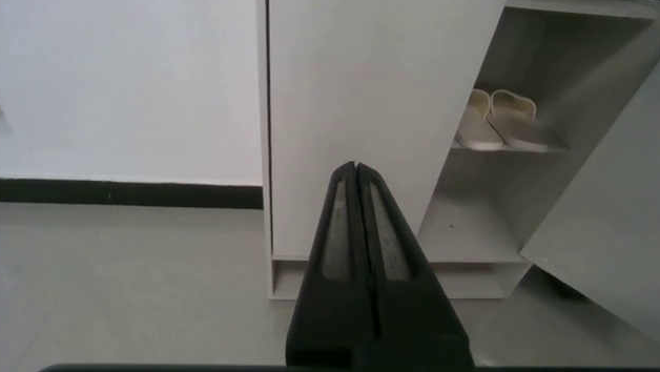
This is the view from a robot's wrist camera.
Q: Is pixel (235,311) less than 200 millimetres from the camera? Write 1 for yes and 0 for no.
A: 0
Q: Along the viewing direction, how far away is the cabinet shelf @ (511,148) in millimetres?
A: 497 millimetres
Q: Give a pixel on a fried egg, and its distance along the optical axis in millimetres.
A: not in view
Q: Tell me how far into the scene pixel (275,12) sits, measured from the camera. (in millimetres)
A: 296 millimetres
